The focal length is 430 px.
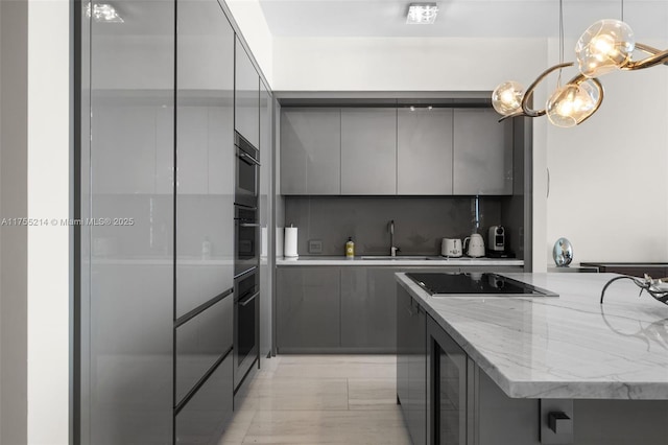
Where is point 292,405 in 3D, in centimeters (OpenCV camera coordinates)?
(-26, 115, 273)

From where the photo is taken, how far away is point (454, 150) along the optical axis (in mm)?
3912

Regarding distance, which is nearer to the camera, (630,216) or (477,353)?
(477,353)

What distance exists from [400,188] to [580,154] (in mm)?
1838

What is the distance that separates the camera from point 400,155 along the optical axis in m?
3.92

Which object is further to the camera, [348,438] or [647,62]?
[348,438]

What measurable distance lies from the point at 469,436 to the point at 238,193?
180 centimetres

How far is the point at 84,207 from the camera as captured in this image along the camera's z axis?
3.52ft

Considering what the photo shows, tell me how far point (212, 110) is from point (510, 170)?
2.86 m

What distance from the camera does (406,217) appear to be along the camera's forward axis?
429 centimetres

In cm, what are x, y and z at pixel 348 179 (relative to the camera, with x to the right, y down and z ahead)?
(13, -39, 394)

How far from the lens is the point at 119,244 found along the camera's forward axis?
1228mm

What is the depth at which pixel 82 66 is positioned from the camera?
1064mm

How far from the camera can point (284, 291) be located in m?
3.77

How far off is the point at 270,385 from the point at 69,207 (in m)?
2.36

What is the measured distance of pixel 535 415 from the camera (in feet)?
3.32

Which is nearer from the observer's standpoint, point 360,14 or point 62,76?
point 62,76

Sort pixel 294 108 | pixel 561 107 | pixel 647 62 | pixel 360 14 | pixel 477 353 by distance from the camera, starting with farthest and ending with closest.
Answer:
pixel 294 108, pixel 360 14, pixel 561 107, pixel 647 62, pixel 477 353

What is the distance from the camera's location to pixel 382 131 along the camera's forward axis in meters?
3.94

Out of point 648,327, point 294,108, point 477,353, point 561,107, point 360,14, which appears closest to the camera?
point 477,353

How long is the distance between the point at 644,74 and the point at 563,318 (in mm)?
4061

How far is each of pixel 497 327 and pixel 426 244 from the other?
3.07 metres

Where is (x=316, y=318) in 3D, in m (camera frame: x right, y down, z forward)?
(-0.15, 0.83, 3.77)
